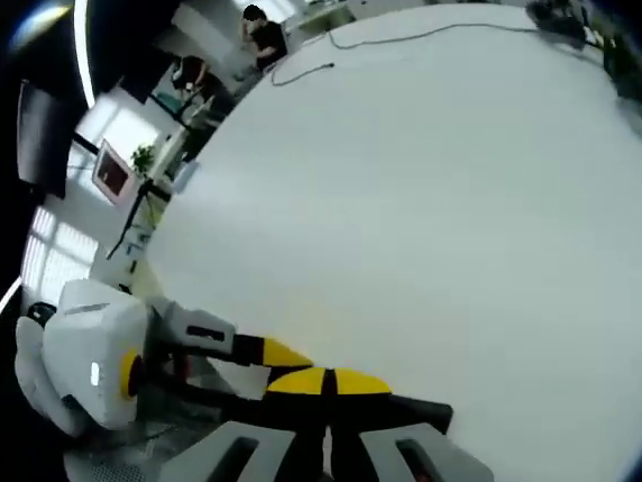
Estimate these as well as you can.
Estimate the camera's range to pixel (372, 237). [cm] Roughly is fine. 21 cm
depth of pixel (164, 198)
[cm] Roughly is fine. 85 cm
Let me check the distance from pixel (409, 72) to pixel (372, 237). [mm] 301 mm
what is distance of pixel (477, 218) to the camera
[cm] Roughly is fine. 16 cm
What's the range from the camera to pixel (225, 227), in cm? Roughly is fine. 35 cm
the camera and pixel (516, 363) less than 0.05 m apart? no
